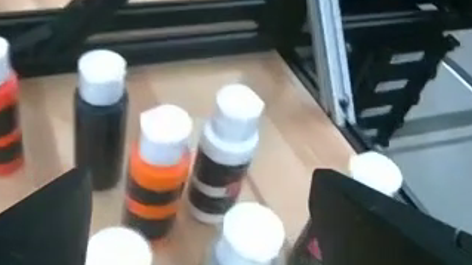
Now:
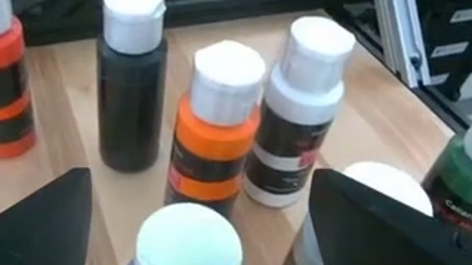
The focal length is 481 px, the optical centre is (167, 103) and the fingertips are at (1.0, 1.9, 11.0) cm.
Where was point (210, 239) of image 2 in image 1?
[131, 254]
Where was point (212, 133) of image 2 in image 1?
[153, 172]
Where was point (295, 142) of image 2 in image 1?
[222, 177]
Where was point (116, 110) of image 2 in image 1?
[87, 144]
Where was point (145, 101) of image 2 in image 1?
[111, 137]
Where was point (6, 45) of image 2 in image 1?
[4, 92]
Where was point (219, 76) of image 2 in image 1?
[156, 135]
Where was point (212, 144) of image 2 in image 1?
[154, 179]
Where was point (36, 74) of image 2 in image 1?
[26, 103]
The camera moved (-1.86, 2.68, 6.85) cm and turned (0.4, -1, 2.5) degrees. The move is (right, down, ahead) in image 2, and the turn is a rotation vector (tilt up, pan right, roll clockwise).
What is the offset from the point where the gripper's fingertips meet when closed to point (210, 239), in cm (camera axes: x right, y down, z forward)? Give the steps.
Match in image 1: (131, 254)
Lens distortion: small
Corrected for the turn = (131, 254) rotated by (-0.4, 1, -2.5) degrees = (146, 259)
Parallax in x = 146 - 210 = -64 px
Pixels from centre = 146 - 167 = -21 px
Depth = (focal length · move right - pixels from centre · move ahead) / parallax = (481 · (-1.86) - (-21) · 6.85) / (-64) = (-894.66 - (-143.85)) / (-64) = -750.81 / (-64) = 11.7 cm
Right of the camera = (x - centre x) · depth / focal length = (210 - 167) · 11.7 / 481 = 1.0 cm
Down from the camera = (y - centre y) · depth / focal length = (239 - 103) · 11.7 / 481 = 3.3 cm
Offset = (right, down, depth) - fingertips = (1.0, 3.3, 11.7) - (1.0, 1.9, 11.0) = (0.0, 1.4, 0.7) cm
Between the fingers? maybe
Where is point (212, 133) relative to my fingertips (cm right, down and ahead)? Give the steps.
Match in image 1: (153, 172)
Lens distortion: small
Corrected for the turn = (153, 172) rotated by (-0.4, 1, -2.5) degrees = (164, 176)
Parallax in x = 164 - 212 = -48 px
Pixels from centre = 164 - 167 = -3 px
Depth = (focal length · move right - pixels from centre · move ahead) / parallax = (481 · (-1.86) - (-3) · 6.85) / (-48) = (-894.66 - (-20.55)) / (-48) = -874.11 / (-48) = 18.2 cm
Right of the camera = (x - centre x) · depth / focal length = (212 - 167) · 18.2 / 481 = 1.7 cm
Down from the camera = (y - centre y) · depth / focal length = (133 - 103) · 18.2 / 481 = 1.1 cm
Offset = (right, down, depth) - fingertips = (1.7, 1.1, 18.2) - (1.0, 1.9, 11.0) = (0.7, -0.8, 7.2) cm
Between the fingers? no
